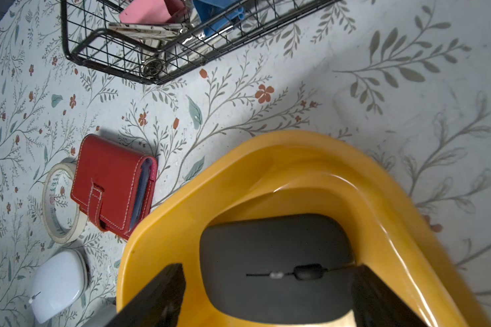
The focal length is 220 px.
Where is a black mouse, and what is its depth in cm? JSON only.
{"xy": [277, 264], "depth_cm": 13.2}
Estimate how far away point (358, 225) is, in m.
0.13
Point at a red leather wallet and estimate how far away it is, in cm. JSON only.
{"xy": [115, 173], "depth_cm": 20.8}
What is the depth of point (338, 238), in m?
0.12
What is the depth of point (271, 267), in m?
0.13
